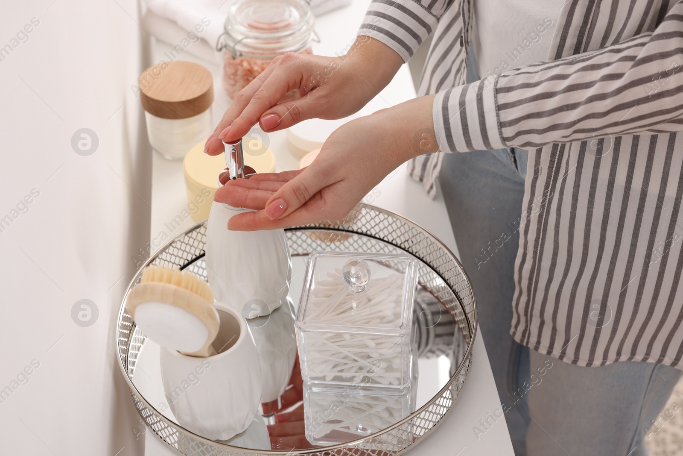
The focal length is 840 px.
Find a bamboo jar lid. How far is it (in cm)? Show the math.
Position in the image: (176, 89)
Opposite edges: (140, 91), (212, 88)
Size in pixels = √((212 − 140)² + (91 − 88)²) = 72 px
Actual size ≈ 8.5 cm
Depth = focal length × actual size ÷ size in pixels = 840 × 8.5 ÷ 72 = 99.2 cm
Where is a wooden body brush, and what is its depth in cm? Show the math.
Position in the image: (175, 310)
Opposite edges: (141, 278), (215, 351)
Size in pixels = √((215 − 141)² + (351 − 278)²) = 104 px
Actual size ≈ 7.1 cm
Depth = focal length × actual size ÷ size in pixels = 840 × 7.1 ÷ 104 = 57.3 cm
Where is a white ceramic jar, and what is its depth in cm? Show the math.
Position in the image: (216, 383)
Opposite edges: (198, 433), (239, 313)
Size in pixels = √((239 − 198)² + (433 − 313)²) = 127 px
Actual size ≈ 9.8 cm
Depth = focal length × actual size ÷ size in pixels = 840 × 9.8 ÷ 127 = 64.8 cm
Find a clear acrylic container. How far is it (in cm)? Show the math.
Position in the image: (357, 322)
Opposite edges: (356, 392), (360, 253)
Size in pixels = √((360 − 356)² + (392 − 253)²) = 139 px
Actual size ≈ 11.7 cm
Depth = focal length × actual size ÷ size in pixels = 840 × 11.7 ÷ 139 = 70.7 cm
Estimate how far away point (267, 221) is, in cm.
69.6
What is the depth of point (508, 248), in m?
1.054
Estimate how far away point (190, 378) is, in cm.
63.2
